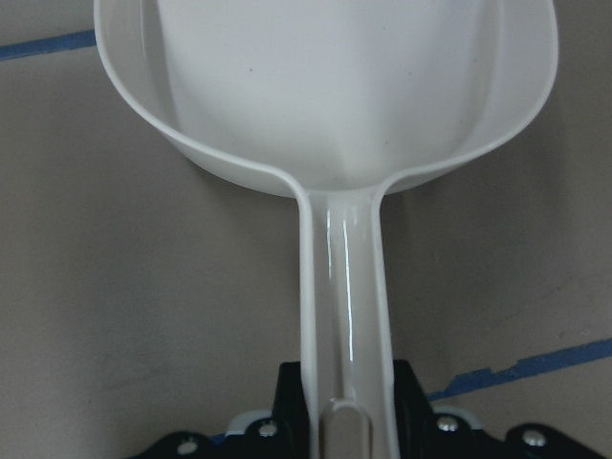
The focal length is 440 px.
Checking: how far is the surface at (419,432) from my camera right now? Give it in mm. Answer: 117 mm.
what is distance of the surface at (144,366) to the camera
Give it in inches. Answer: 9.9 in.
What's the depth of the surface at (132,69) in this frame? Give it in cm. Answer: 21.3 cm.
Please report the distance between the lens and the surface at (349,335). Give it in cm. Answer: 16.1 cm.
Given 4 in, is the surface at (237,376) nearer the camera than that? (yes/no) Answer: No.
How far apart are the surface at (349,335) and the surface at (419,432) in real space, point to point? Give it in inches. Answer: 1.9 in.
